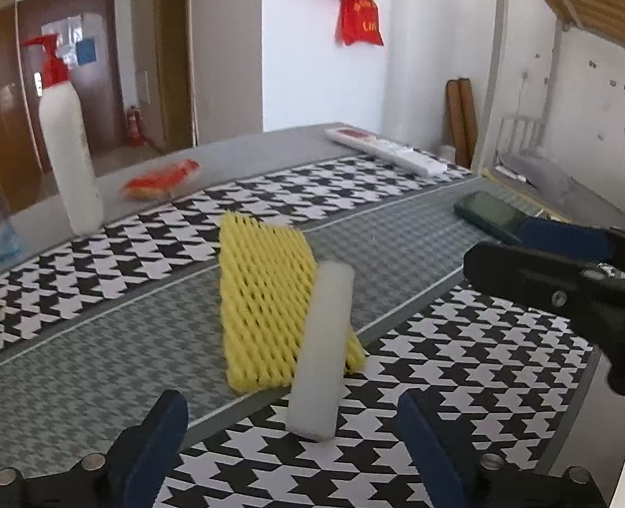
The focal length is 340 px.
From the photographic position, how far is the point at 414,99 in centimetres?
179.0

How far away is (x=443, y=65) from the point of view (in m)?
1.783

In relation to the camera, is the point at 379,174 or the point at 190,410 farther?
the point at 379,174

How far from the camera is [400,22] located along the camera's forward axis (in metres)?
1.432

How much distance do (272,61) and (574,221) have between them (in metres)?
1.417

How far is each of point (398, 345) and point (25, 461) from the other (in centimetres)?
21.6

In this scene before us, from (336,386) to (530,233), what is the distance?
0.451 ft

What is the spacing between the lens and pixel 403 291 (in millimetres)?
220

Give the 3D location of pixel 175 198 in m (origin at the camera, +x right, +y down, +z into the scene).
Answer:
(-0.138, -0.060, 0.321)

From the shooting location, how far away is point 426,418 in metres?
0.083

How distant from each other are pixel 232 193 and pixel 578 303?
1.010 ft

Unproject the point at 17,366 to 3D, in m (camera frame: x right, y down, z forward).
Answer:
(-0.187, 0.063, 0.143)

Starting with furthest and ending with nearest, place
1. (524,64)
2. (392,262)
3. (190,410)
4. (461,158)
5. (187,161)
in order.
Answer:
(461,158)
(524,64)
(187,161)
(392,262)
(190,410)

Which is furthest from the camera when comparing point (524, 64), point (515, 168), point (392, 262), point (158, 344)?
point (524, 64)

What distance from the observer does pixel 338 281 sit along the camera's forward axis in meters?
0.189

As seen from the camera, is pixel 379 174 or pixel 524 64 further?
pixel 524 64

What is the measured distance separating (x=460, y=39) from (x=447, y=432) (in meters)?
2.437

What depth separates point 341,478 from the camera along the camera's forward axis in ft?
0.386

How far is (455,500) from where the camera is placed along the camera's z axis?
5.7 cm

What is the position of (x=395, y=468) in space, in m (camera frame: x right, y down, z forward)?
(0.038, 0.091, 0.122)

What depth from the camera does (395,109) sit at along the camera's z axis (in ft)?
5.692

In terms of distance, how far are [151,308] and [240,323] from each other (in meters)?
0.076

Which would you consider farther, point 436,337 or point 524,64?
point 524,64
